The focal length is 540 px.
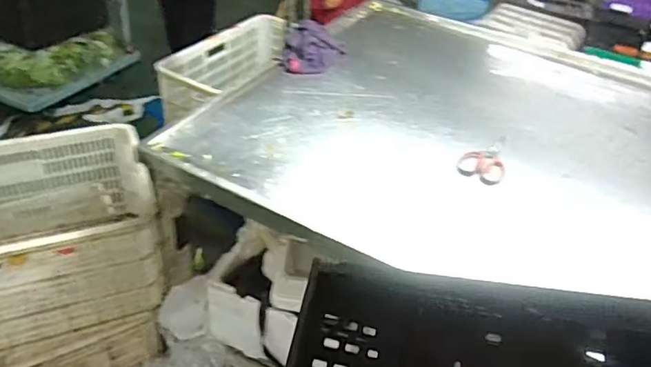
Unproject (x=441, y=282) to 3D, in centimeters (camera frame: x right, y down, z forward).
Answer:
(15.5, 13.2, 72.3)

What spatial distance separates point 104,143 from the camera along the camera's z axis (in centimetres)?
148.5

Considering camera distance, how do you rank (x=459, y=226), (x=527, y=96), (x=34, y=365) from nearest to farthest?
(x=459, y=226)
(x=34, y=365)
(x=527, y=96)

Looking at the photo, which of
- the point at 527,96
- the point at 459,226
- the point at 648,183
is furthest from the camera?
the point at 527,96

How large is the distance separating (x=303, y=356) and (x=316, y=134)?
0.66 metres

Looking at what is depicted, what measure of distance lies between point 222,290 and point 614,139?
1.01 m

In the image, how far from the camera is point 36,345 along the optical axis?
1.29m

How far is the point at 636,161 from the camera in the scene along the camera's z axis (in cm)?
125.0

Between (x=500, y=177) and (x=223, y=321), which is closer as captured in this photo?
(x=500, y=177)

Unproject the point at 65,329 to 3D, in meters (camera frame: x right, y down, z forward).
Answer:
(-0.616, 0.346, 1.290)

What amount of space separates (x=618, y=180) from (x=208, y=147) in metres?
0.88

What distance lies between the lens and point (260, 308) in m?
1.25

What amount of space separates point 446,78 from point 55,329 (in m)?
1.17

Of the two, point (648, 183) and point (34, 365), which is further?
point (34, 365)

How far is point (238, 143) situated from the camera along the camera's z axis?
112.6 centimetres

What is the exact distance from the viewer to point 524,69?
60.91 inches

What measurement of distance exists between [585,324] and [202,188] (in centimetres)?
72.9

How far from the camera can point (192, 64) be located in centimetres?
189.2

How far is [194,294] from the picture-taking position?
1312 millimetres

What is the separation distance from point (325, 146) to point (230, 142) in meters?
0.20

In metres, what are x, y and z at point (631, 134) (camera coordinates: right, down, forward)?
(0.752, -0.121, 1.337)

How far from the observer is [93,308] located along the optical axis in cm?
130.4

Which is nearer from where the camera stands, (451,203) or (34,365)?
(451,203)
